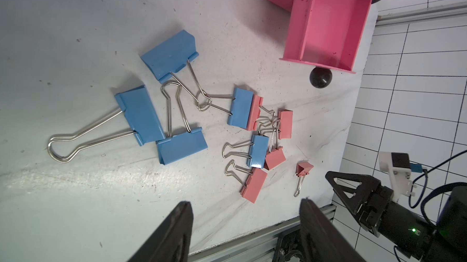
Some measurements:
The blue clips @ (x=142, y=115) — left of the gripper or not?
yes
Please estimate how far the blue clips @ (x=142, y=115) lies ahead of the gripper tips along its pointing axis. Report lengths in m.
0.080 metres
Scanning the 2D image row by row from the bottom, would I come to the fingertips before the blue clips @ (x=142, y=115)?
yes
